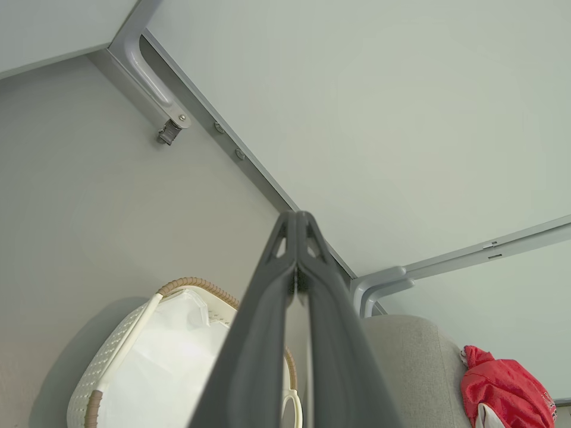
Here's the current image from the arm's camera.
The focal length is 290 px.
| larger camera distance the grey floor at pixel (25, 238) or the spot at (77, 59) | the spot at (77, 59) |
| camera-nearest of the seat at pixel (411, 369) and the white liner sheet at pixel (168, 363) | the white liner sheet |
| direct distance the red clothing at pixel (507, 392)–the seat at pixel (411, 369) | 173 mm |
| depth difference (the red clothing at pixel (507, 392) farther than the basket at pixel (110, 371)) | 202 mm |
| the spot at (145, 181) distance from viewpoint | 630 mm |
